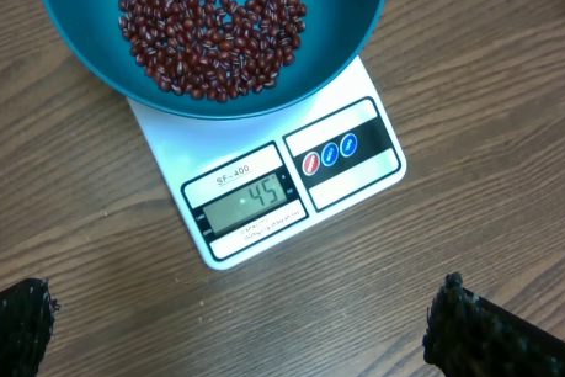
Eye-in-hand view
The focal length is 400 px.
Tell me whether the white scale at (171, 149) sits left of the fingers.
Yes

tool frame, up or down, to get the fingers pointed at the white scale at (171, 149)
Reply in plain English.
To aim directly at the white scale at (171, 149), the end effector must shift, in its own frame, down.

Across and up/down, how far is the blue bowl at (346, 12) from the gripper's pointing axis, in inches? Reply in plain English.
To line the gripper up with the blue bowl at (346, 12) in its own frame, it should move 2.2 inches to the right and 1.9 inches up.

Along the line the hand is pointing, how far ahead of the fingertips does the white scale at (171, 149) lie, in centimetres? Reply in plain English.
In the gripper's forward direction, the gap from the tips to the white scale at (171, 149) measures 16.0 centimetres.

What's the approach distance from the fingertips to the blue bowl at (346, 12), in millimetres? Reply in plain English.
Counting only the direction the gripper points, the blue bowl at (346, 12) is ahead of the jaw tips by 166 millimetres.

